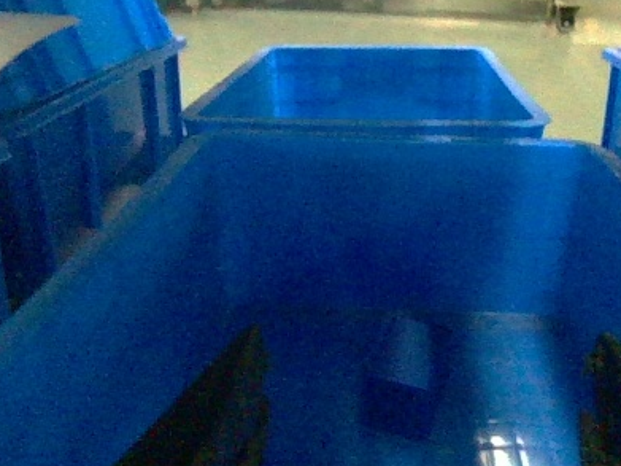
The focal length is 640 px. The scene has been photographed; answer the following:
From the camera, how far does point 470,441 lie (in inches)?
16.31

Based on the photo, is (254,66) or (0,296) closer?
(0,296)

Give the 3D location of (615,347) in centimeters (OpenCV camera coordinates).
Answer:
(4.7, 1.8, 9.5)

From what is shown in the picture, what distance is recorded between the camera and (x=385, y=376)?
1.302 feet

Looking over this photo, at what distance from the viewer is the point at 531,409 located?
0.433m

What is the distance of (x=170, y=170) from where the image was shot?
0.436 meters

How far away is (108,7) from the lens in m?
0.734

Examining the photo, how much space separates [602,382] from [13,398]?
22.1cm

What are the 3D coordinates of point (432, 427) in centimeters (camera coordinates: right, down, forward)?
(8.1, 12.9, 42.5)

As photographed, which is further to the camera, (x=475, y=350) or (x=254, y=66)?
(x=254, y=66)

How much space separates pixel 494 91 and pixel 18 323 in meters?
0.604

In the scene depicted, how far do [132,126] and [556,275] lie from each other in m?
0.521

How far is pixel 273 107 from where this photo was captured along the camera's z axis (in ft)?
3.013

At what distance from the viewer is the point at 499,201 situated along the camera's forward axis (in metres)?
0.496

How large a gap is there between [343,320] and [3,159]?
0.283 metres

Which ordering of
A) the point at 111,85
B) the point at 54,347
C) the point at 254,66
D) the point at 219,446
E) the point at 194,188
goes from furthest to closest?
the point at 254,66 → the point at 111,85 → the point at 194,188 → the point at 54,347 → the point at 219,446

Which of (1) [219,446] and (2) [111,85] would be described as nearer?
(1) [219,446]

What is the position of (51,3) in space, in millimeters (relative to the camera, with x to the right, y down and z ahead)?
(-240, -214, 619)

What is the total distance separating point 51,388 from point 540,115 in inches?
16.75

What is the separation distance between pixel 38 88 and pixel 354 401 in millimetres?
382

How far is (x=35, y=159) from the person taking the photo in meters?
0.554

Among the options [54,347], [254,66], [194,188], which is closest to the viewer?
[54,347]

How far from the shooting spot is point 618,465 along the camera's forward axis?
0.079 metres
